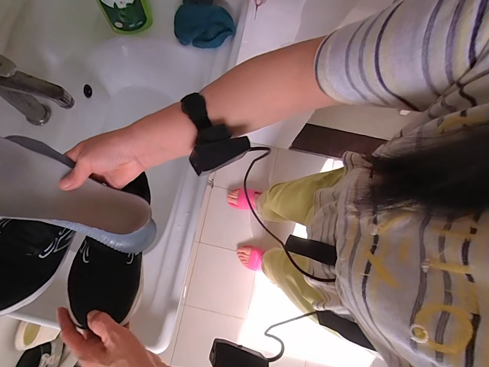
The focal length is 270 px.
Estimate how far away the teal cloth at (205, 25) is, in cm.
64.7
